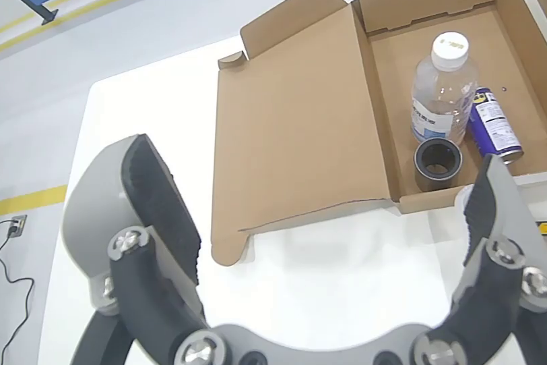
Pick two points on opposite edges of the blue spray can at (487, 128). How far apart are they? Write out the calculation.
Physical span ~ 4.4 cm
Edge pixels: (472, 137), (506, 118)
Span in the image = sqrt((506 - 472)**2 + (137 - 118)**2) = 39 px
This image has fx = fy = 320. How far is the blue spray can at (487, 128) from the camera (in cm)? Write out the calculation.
Depth = focal length * physical span / span in the image = 320 * 4.4 / 39 = 36.1 cm
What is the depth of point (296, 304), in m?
0.399
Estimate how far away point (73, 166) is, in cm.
60.6
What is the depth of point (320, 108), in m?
0.446
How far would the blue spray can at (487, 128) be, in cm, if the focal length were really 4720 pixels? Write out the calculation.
Depth = focal length * physical span / span in the image = 4720 * 4.4 / 39 = 532.5 cm
